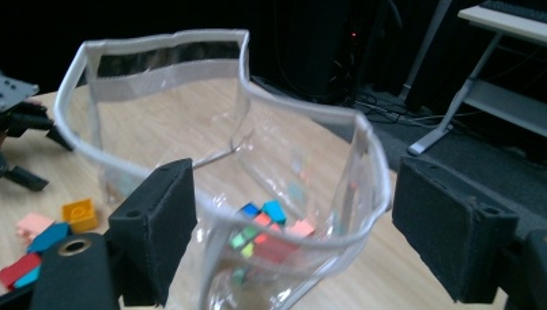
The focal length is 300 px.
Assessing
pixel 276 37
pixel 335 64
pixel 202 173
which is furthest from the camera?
pixel 335 64

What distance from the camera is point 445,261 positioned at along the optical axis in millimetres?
76

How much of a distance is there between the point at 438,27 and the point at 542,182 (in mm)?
1013

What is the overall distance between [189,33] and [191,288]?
0.908ft

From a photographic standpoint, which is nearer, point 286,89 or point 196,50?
point 196,50

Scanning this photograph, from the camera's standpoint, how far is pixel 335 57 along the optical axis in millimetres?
1655

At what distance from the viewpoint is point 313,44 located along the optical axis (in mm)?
1579

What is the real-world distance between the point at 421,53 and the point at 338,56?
23.05 inches

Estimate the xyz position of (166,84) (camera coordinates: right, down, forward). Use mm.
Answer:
(-122, -80, 337)

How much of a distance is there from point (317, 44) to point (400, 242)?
1.372m

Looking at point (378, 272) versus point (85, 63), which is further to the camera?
point (378, 272)

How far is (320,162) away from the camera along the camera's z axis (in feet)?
1.651

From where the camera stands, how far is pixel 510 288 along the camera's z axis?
6.5cm

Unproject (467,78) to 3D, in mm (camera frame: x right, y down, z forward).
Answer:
(1054, -418, 1615)

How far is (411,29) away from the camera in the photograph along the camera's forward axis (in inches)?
73.12

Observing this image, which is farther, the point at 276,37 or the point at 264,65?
the point at 264,65

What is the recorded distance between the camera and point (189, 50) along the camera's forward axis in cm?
33.6

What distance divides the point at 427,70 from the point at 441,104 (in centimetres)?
24.9

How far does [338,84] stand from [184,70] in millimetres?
1648

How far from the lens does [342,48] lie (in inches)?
68.97

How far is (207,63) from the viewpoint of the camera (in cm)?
36.1

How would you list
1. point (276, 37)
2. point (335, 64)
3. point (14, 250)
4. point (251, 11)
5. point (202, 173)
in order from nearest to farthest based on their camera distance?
1. point (14, 250)
2. point (202, 173)
3. point (251, 11)
4. point (276, 37)
5. point (335, 64)

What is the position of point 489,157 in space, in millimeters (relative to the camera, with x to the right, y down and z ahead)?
(1241, 12, 1711)
